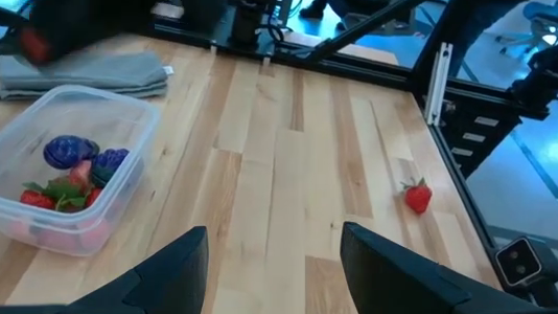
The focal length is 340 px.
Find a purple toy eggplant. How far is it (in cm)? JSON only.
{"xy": [69, 149], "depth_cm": 35.7}
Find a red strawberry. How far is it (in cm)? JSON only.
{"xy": [418, 192], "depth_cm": 43.9}
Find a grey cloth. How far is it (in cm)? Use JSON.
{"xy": [130, 73], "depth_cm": 54.4}
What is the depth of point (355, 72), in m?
0.686
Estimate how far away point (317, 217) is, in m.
0.414
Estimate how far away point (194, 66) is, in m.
0.625
